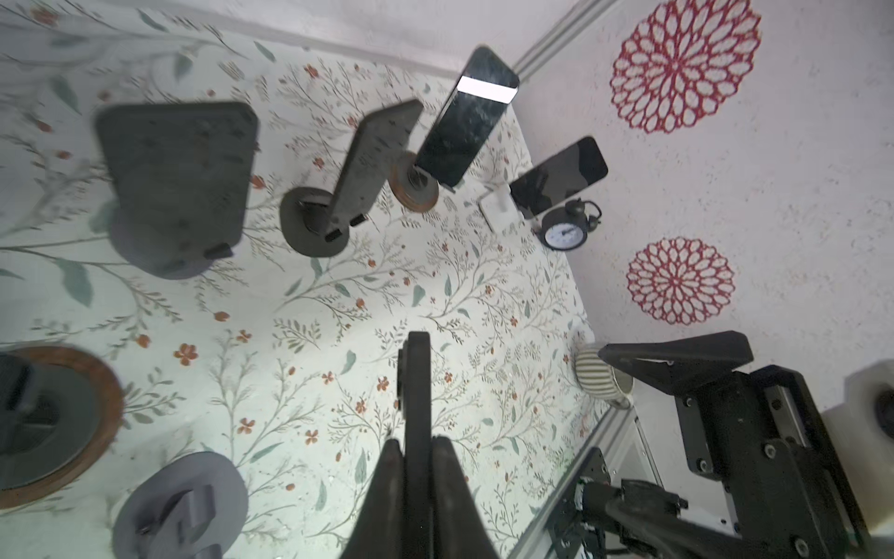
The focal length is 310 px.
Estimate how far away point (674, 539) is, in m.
0.16
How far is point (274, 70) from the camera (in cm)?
38.7
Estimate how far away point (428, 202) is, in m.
0.48
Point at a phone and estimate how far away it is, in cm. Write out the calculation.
Position in the image: (485, 88)
Edges: (444, 104), (491, 131)
Size in pixels = sqrt((491 - 444)**2 + (131 - 104)**2) = 54 px
Real size ~ 6.9 cm
Depth = focal length * real size / size in pixels = 310 * 6.9 / 54 = 39.6 cm
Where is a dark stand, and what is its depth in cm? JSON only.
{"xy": [370, 152], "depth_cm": 24.4}
